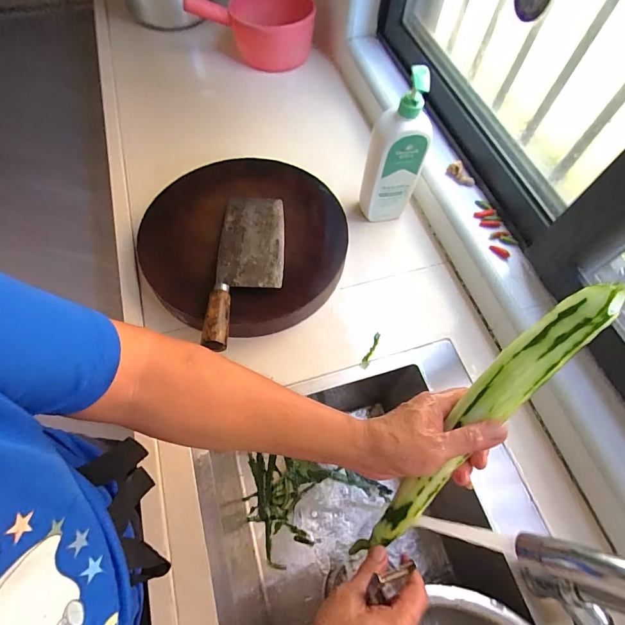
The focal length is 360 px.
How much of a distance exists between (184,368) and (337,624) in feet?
0.857

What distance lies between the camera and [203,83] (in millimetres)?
1099

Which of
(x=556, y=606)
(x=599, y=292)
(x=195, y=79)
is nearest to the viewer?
(x=599, y=292)

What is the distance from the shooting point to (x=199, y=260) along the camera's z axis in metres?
0.619

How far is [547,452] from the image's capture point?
54.6cm

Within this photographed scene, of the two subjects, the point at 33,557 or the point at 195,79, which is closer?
the point at 33,557

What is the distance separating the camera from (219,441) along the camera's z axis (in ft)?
1.139

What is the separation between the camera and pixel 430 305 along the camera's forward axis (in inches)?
25.94

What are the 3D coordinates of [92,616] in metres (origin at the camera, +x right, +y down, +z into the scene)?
(-0.157, 0.217, 0.260)

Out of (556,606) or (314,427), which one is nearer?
(314,427)

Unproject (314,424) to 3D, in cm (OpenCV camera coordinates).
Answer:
(0.2, 10.7, 34.7)

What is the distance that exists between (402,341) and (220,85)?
950mm

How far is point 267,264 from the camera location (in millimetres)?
602

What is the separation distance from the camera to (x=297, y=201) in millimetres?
688

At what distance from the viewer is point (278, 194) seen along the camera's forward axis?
0.686m

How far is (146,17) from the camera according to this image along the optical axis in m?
0.955

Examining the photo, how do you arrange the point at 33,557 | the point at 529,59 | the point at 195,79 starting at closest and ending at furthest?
the point at 33,557 < the point at 529,59 < the point at 195,79

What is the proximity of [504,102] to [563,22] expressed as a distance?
0.144m

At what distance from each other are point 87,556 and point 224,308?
33.6 centimetres

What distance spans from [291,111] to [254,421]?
38.79 inches

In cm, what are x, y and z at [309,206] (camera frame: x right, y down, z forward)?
(-0.5, -19.9, 68.9)

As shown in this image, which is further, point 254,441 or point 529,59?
point 529,59

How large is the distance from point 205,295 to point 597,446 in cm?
64.6
